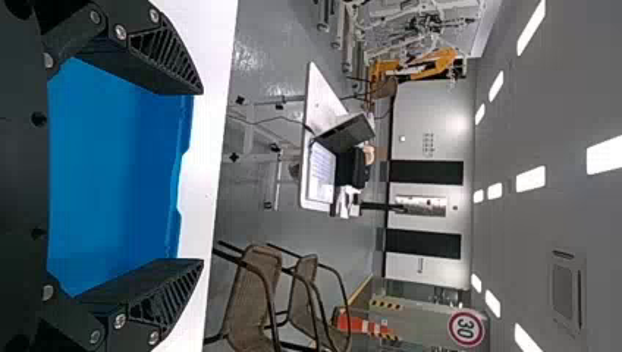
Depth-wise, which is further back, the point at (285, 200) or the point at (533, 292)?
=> That's the point at (533, 292).
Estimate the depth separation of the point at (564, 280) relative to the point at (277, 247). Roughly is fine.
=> The gap is 1.0 metres.
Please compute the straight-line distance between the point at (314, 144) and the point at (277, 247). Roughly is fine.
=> Around 1.4 metres.
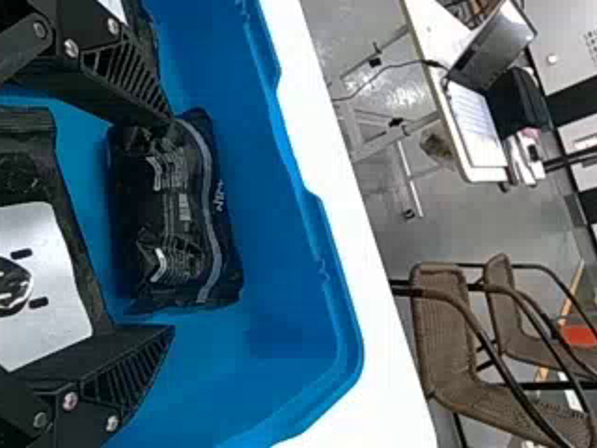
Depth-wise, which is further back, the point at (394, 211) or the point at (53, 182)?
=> That's the point at (394, 211).
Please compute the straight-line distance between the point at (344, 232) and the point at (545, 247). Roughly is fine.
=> Around 5.6 metres.
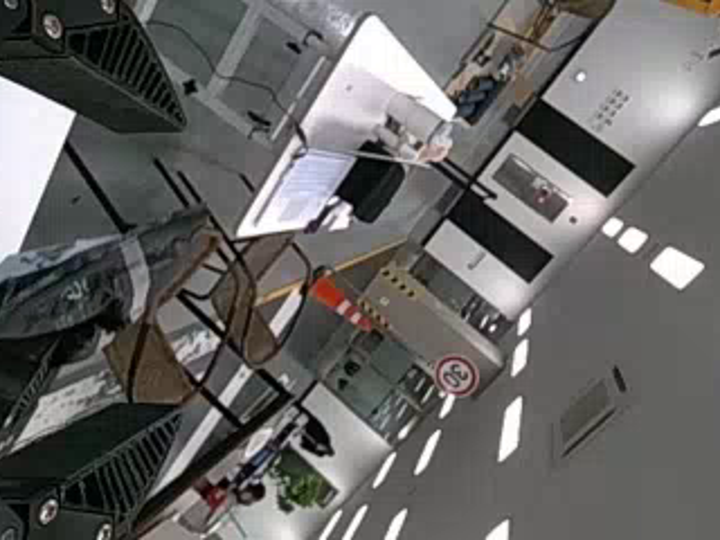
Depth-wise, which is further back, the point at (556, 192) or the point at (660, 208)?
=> That's the point at (556, 192).
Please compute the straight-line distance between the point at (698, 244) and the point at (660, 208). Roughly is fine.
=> Around 2.5 metres.
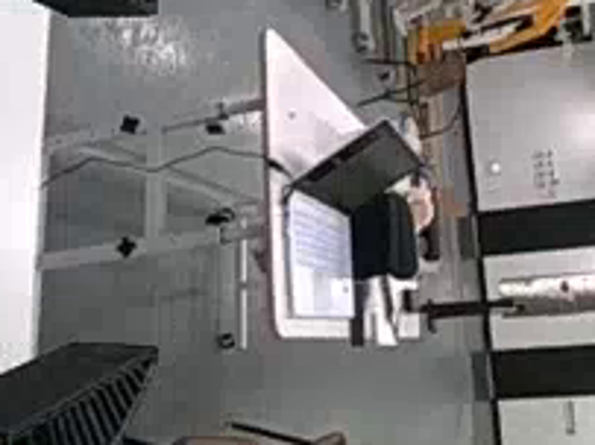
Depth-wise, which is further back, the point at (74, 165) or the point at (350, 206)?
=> That's the point at (74, 165).
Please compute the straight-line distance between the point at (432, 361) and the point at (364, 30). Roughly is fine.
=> Around 3.3 metres.
